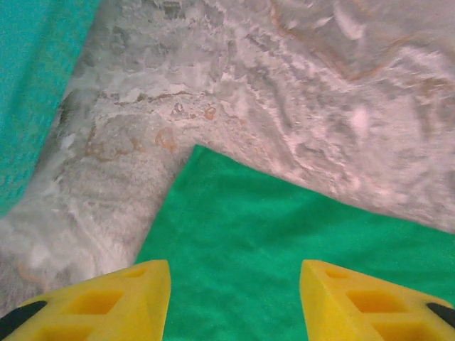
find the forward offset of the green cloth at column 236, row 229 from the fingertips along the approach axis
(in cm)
~8.6 cm
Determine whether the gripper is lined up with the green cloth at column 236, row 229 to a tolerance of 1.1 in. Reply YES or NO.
NO
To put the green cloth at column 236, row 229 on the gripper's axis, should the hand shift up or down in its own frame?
down
